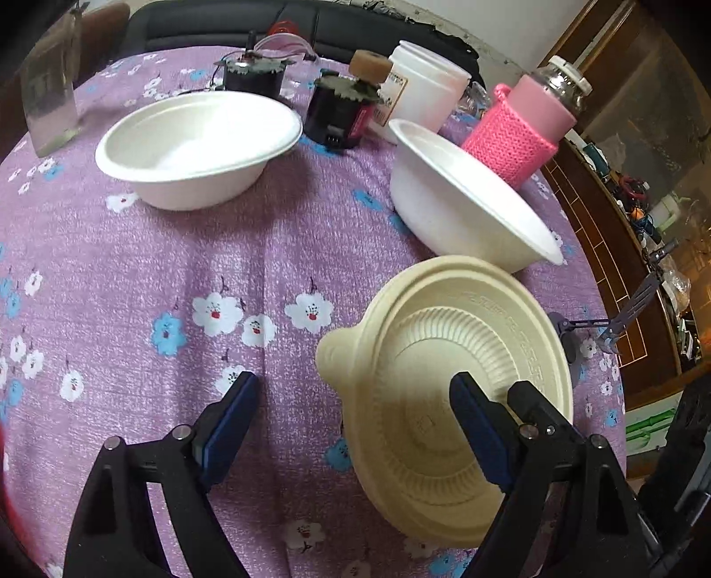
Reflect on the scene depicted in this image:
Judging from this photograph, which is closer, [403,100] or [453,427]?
[453,427]

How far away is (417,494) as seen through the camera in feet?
0.351

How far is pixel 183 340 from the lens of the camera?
4.39 inches

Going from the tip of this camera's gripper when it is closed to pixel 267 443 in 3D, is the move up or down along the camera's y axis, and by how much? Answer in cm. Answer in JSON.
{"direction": "down", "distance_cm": 3.0}

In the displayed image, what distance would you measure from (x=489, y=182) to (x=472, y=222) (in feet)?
0.367

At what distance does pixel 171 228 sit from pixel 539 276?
324mm

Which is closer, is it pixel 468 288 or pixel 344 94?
pixel 468 288

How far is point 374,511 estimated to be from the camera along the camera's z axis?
10.7cm

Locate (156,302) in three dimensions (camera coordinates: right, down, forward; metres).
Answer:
(-0.102, 0.001, 0.113)

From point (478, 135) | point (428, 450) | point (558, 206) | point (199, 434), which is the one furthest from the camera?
point (558, 206)

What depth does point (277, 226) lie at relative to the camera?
0.156 m

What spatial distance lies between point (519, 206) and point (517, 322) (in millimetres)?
109

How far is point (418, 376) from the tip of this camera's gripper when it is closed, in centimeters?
4.1

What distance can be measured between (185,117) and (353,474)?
25.5cm

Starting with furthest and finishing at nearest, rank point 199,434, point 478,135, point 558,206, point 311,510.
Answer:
point 558,206
point 478,135
point 311,510
point 199,434

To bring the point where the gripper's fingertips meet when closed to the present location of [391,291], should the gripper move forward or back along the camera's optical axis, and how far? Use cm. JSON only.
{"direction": "back", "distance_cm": 2.2}

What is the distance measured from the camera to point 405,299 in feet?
0.373

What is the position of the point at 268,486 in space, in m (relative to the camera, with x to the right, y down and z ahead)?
(-0.039, 0.084, 0.098)

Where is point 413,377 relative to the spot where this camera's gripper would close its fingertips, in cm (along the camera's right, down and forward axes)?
(3.2, 0.9, 1.6)

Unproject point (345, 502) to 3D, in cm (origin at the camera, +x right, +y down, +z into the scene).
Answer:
(-0.5, 9.8, 10.5)

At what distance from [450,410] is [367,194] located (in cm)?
16.0

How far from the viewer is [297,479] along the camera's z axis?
0.104m

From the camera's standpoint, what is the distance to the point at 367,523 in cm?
10.3

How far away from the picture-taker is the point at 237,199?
0.504 feet

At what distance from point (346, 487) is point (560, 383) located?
0.139 meters

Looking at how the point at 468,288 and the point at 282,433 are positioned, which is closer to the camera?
the point at 282,433

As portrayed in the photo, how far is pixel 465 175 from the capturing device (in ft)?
0.654
